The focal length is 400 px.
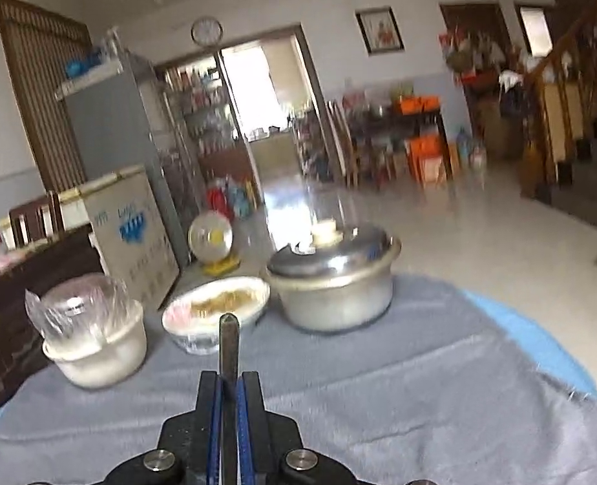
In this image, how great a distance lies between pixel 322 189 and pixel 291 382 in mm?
4391

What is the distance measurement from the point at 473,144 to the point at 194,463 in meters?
4.881

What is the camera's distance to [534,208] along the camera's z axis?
263.2 cm

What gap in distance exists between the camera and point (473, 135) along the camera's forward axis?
4.570 meters

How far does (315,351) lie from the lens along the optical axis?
1.774 ft

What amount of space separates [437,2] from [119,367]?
5287 millimetres

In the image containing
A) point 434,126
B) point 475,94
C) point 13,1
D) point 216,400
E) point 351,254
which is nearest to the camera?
point 216,400

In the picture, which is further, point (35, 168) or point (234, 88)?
point (234, 88)

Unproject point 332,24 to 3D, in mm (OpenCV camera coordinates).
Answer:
(507, -2599, 4238)

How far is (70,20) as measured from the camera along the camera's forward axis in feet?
9.922

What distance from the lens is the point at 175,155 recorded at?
134.75 inches

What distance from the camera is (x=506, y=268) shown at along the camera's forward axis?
190.0cm

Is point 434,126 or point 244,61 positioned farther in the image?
point 244,61

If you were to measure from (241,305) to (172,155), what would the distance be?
295.6cm

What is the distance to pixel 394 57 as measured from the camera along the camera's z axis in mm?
4369

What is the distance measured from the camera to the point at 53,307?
0.505 meters

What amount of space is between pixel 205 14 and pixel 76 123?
235.6cm

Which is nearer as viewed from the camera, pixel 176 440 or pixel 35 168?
pixel 176 440

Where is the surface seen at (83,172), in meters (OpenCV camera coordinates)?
(-1.694, -0.598, 2.825)

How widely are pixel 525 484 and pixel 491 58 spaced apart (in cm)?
543.5

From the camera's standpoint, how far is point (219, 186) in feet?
14.318

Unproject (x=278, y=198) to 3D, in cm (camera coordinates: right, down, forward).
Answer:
(-24.1, -53.5, 483.9)

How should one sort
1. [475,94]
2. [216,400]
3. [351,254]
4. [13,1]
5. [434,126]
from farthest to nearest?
1. [475,94]
2. [434,126]
3. [13,1]
4. [351,254]
5. [216,400]
